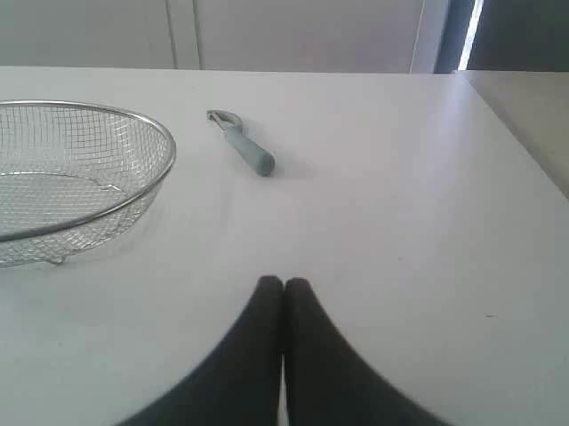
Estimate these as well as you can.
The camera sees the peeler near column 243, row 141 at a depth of forty-nine centimetres.
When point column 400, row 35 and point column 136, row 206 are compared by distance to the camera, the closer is point column 136, row 206.
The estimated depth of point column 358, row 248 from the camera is thirty-six centimetres.
